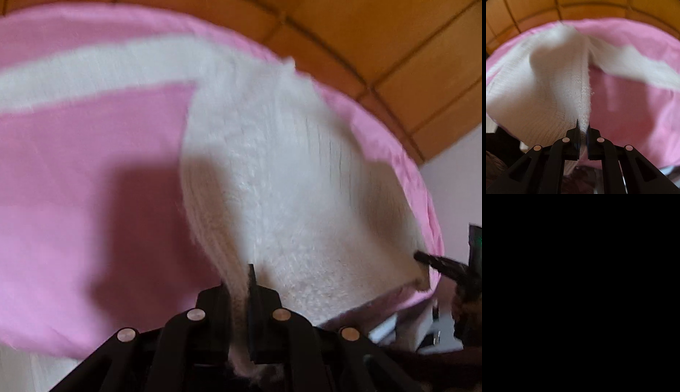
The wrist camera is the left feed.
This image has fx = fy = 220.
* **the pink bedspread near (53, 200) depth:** 12.4 cm.
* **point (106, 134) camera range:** 17.2 cm.
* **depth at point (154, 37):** 27.9 cm.
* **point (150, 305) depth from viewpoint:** 12.8 cm.
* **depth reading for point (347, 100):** 61.3 cm.
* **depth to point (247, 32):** 43.3 cm.
